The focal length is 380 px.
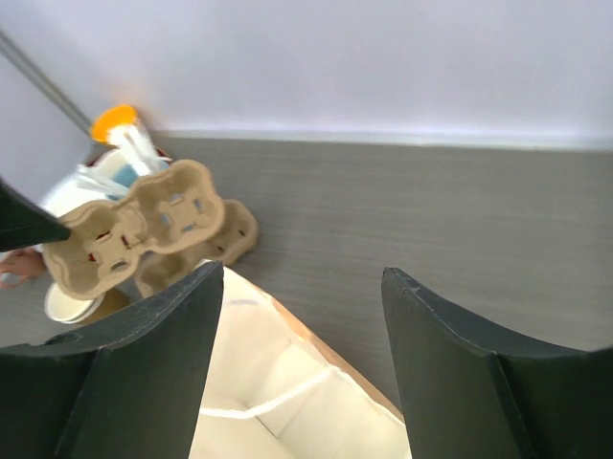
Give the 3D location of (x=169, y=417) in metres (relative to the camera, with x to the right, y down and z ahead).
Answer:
(-0.035, 0.047, 0.093)

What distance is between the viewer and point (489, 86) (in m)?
0.57

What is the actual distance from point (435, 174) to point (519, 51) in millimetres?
209

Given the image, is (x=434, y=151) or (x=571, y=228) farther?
(x=434, y=151)

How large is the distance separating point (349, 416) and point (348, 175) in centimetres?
39.2

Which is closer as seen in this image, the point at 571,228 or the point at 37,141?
the point at 571,228

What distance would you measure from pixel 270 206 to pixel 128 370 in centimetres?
61.6

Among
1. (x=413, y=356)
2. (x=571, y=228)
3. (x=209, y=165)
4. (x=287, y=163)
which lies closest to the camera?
(x=413, y=356)

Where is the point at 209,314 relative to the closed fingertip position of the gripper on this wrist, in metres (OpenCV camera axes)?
(-0.031, 0.011, -0.022)

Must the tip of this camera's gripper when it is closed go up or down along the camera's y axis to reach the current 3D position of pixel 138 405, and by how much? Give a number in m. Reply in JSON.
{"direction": "down", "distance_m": 0.018}

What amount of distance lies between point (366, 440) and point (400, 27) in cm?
55.1

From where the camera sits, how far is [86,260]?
456mm

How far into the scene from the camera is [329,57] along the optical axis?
23.91 inches

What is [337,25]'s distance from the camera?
0.56 m

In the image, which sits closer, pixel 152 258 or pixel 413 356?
pixel 413 356

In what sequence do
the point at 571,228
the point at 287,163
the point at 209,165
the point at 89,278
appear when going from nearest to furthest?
the point at 89,278 → the point at 571,228 → the point at 287,163 → the point at 209,165

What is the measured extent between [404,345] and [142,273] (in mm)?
579

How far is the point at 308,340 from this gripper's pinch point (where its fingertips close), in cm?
14.1

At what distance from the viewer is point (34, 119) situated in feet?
2.78

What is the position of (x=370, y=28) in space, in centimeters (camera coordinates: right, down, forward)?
(9.1, -29.4, 54.5)

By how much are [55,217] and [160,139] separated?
49.1cm

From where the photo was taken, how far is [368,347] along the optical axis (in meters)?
0.51

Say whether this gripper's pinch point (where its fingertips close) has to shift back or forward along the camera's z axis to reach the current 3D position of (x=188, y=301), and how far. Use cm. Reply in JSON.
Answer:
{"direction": "back", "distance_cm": 4.4}

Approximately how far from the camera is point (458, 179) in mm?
613

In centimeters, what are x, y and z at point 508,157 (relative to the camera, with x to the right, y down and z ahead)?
(32.8, -11.8, 61.1)

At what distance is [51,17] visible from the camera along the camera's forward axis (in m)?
0.70

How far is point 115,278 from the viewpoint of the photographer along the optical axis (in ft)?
1.45
